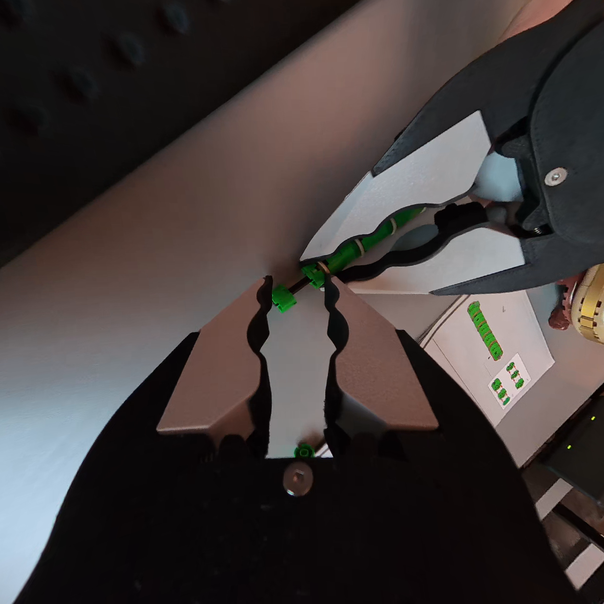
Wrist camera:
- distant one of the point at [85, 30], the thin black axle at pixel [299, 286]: thin black axle at pixel [299, 286]
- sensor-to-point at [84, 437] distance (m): 0.147
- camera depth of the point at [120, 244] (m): 0.128
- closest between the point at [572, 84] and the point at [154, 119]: point at [572, 84]
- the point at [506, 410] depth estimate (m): 0.285
